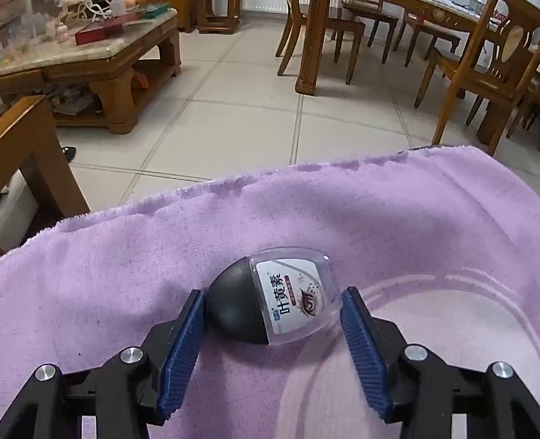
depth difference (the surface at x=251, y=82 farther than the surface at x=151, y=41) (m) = 0.430
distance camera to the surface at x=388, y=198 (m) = 0.159
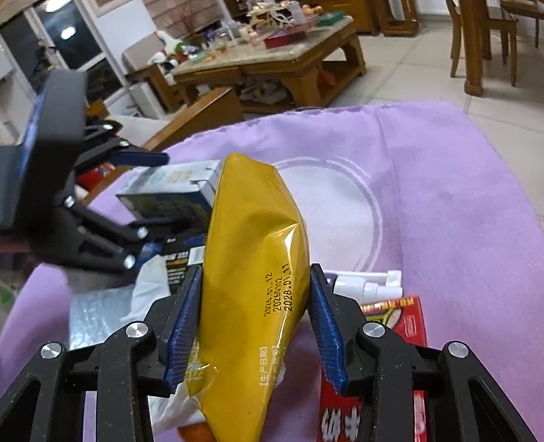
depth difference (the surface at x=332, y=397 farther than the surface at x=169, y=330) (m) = 0.034
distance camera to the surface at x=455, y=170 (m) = 0.193
